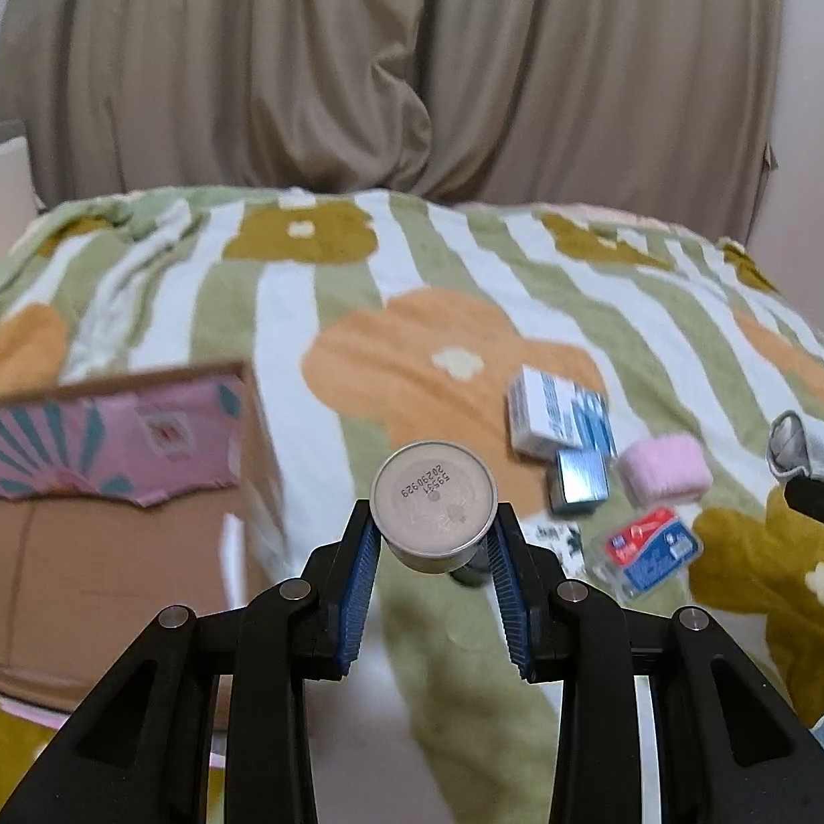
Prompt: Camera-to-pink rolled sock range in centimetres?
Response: 27.6 centimetres

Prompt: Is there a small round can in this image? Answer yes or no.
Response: yes

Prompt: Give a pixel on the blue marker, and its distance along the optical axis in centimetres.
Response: I can't spot any blue marker.

